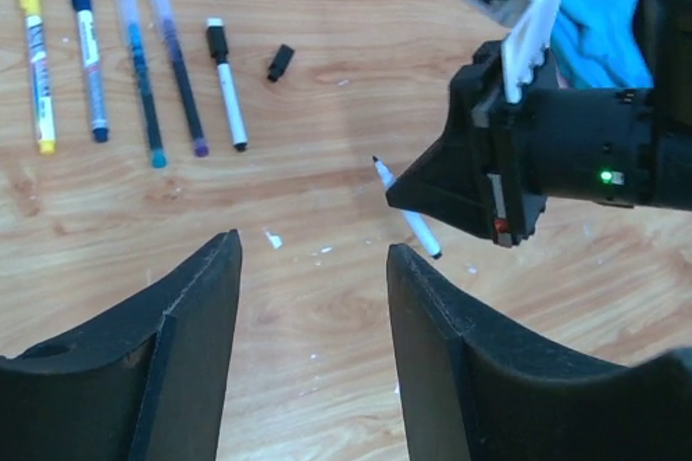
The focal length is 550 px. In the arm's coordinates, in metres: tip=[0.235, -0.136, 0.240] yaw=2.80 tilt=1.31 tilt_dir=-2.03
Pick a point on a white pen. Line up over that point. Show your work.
White pen: pixel (217, 43)
Spot straight below the gripper: (170, 341)
Error right in the image ≈ 0.006 m
Error up in the image ≈ 0.224 m
Image right, in the arm's axes = (cos(yaw), sin(yaw)) = (cos(2.80), sin(2.80)) = (-0.942, 0.335)
Image up, in the arm's axes = (-sin(yaw), cos(yaw)) = (-0.335, -0.942)
Move = error right × image right + error up × image up = 0.006 × (-0.942, 0.335) + 0.224 × (-0.335, -0.942) = (-0.081, -0.209) m
New position = tip + move = (0.235, -0.136) + (-0.081, -0.209) = (0.154, -0.345) m
Length of the move = √((-0.081)² + (-0.209)²) = 0.224 m
Already lined up (within 0.02 m)? 0.224 ≥ 0.02, so no
